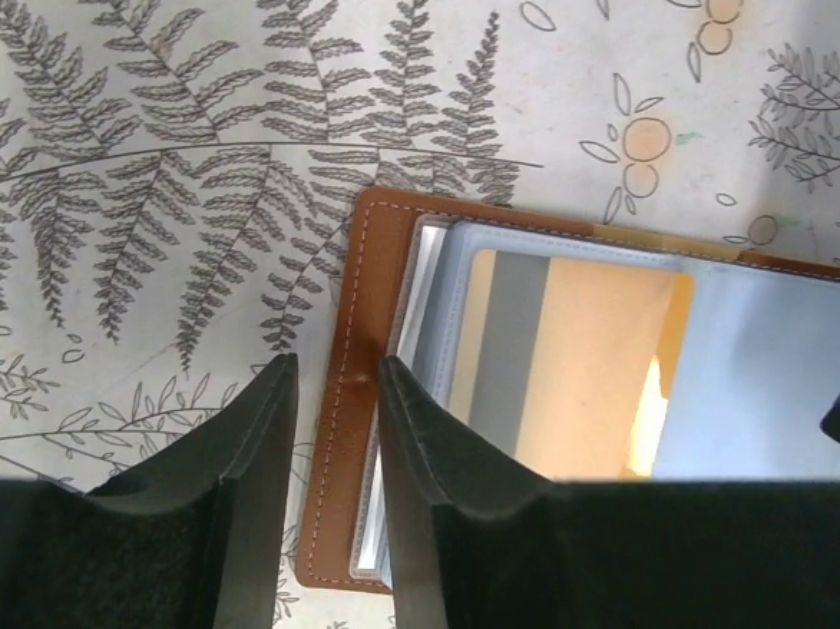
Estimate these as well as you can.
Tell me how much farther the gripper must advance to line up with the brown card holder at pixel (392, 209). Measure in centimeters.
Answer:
2.7 centimeters
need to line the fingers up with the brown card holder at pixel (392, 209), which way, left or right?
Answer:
Right
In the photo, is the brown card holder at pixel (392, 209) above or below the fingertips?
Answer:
Above
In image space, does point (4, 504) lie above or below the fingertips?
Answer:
Below
